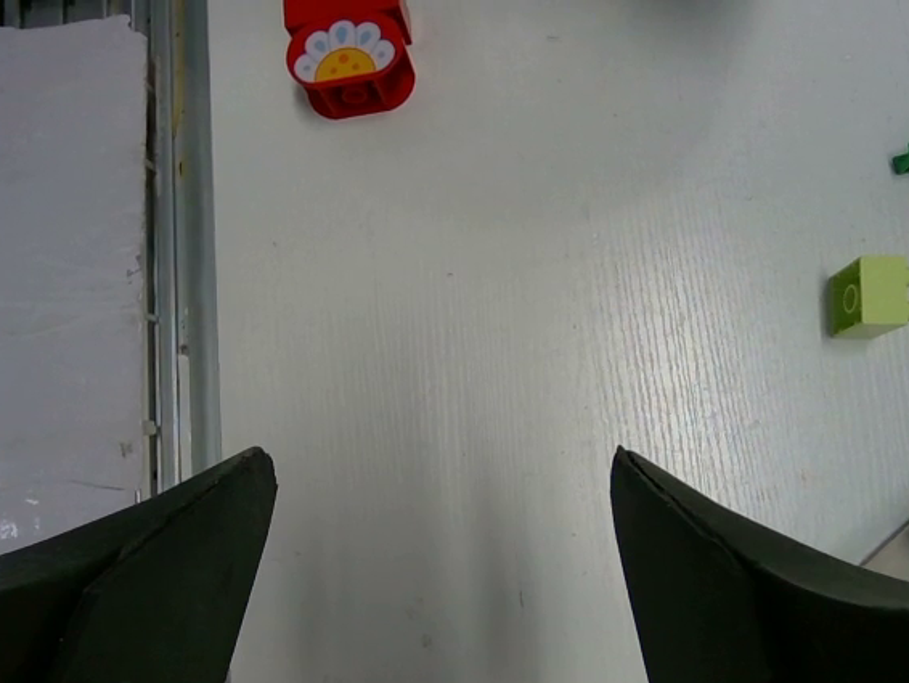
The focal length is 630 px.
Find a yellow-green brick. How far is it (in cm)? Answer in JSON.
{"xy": [869, 293], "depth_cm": 27.9}
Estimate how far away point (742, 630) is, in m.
0.080
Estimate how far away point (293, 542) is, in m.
0.333
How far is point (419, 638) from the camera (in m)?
0.318
